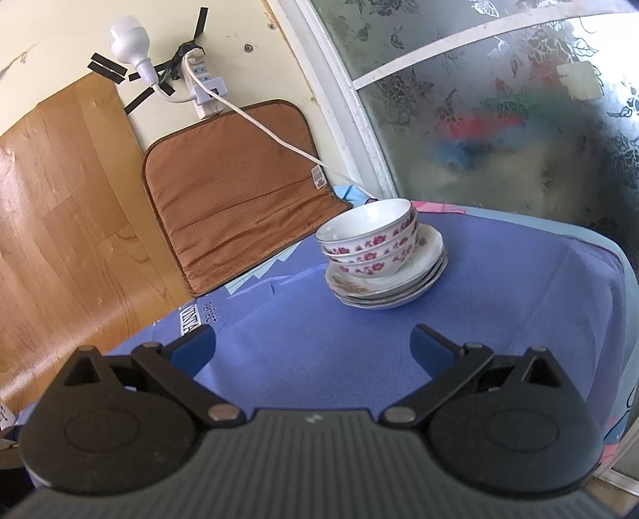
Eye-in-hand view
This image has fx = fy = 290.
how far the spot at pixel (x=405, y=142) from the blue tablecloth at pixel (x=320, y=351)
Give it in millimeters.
522

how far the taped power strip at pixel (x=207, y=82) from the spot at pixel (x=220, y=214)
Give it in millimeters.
281

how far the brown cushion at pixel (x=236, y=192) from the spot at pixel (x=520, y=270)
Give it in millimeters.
542

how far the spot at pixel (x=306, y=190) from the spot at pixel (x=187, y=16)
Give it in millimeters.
549

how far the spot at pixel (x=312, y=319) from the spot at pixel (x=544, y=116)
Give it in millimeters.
432

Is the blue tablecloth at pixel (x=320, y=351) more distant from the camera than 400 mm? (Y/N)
N

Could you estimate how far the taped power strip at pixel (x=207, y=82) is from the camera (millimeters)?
495

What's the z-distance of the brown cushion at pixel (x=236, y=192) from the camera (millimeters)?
606

